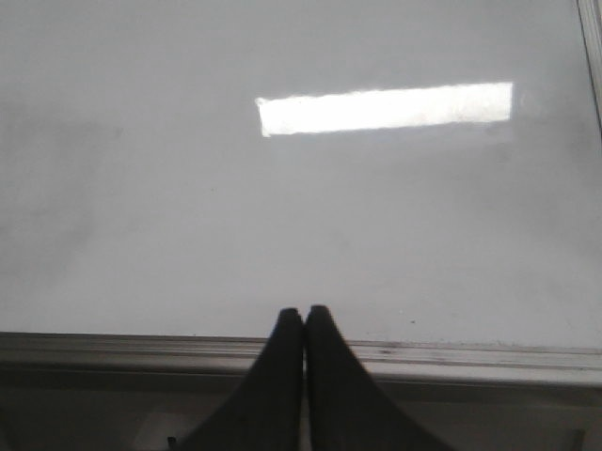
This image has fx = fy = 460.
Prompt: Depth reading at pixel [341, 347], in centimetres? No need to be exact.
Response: approx. 9 cm

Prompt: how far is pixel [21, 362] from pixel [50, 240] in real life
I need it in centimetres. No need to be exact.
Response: approx. 7 cm

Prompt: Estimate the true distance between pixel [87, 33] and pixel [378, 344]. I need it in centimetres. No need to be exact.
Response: approx. 29 cm

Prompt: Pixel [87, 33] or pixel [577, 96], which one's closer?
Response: pixel [577, 96]

